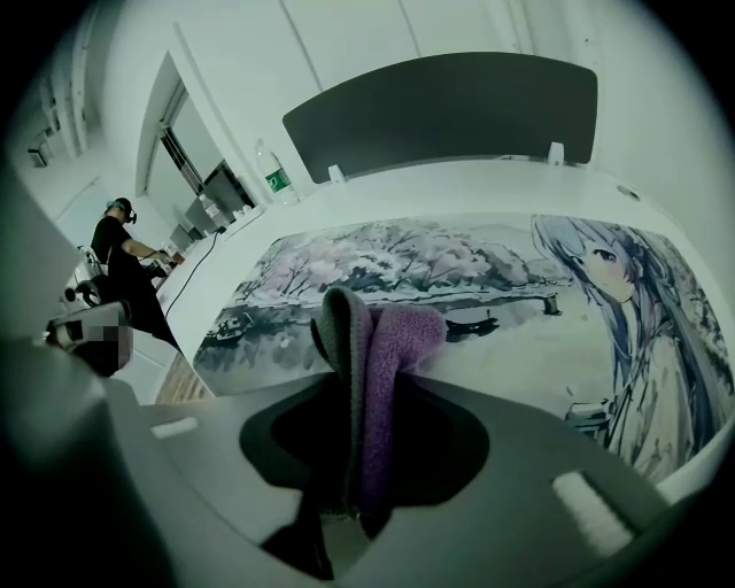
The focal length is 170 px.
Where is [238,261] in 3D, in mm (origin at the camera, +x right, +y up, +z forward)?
(-322, 67, 372)

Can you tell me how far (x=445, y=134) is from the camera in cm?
30.7

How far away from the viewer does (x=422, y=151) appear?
1.171 feet

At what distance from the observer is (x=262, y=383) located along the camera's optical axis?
0.144 meters

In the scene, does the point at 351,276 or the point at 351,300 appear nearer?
the point at 351,300

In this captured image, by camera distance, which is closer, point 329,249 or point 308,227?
point 329,249

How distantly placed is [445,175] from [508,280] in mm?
296

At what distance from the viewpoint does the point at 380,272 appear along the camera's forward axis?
187 mm

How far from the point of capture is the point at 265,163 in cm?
39.1

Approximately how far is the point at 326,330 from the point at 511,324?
0.134 metres

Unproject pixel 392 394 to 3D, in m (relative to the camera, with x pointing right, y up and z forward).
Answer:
(0.012, -0.054, 0.079)

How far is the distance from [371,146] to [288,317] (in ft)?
1.505

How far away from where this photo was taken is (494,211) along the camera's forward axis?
19.3 centimetres

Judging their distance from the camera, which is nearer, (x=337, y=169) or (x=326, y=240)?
(x=326, y=240)

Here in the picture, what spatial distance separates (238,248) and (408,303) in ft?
1.732

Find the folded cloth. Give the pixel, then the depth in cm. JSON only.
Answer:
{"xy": [377, 340], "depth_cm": 9.4}

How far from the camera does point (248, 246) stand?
41.0 centimetres

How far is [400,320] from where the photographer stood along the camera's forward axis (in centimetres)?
10.0
